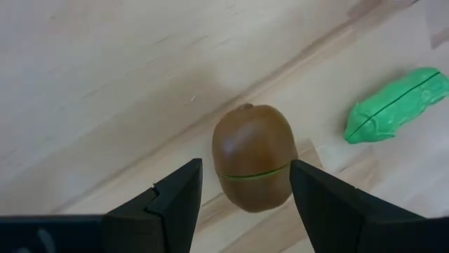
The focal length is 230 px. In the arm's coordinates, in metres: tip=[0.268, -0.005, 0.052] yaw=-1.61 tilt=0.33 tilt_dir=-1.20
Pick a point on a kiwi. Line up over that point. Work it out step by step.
Kiwi: at (254, 166)
Going straight down, the gripper lands at: (229, 151)
Gap right in the image ≈ 0.013 m
Gap up in the image ≈ -0.008 m
Image right, in the arm's axes = (cos(yaw), sin(yaw)) = (cos(-1.61), sin(-1.61)) = (-0.039, -0.999)
Image up, in the arm's axes = (-sin(yaw), cos(yaw)) = (0.999, -0.039)
Move = gap right × image right + gap up × image up = 0.013 × (-0.039, -0.999) + (-0.008) × (0.999, -0.039) = (-0.008, -0.013) m
Goal = tip + move = (0.268, -0.005) + (-0.008, -0.013) = (0.260, -0.018) m
Length of the move = √((-0.008)² + (-0.013)²) = 0.015 m
Lined up already (within 0.02 m)? 0.015 < 0.02, so yes
